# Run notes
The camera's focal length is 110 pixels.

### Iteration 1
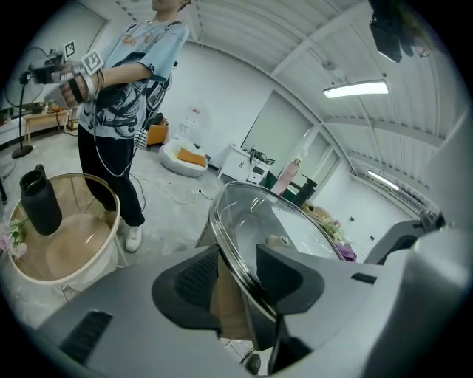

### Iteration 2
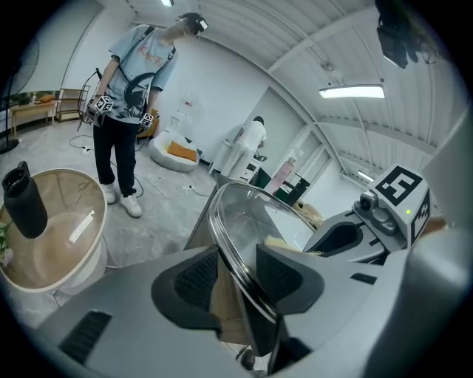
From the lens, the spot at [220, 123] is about 2.39 m away.
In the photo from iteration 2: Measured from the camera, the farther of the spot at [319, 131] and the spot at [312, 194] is the spot at [312, 194].
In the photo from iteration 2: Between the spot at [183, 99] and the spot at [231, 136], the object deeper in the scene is the spot at [231, 136].
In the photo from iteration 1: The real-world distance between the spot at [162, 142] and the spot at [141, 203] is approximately 2.14 m.
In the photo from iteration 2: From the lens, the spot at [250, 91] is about 2.12 m away.
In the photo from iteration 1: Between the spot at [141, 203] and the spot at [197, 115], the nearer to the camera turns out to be the spot at [141, 203].
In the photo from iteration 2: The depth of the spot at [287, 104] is 2.43 m.
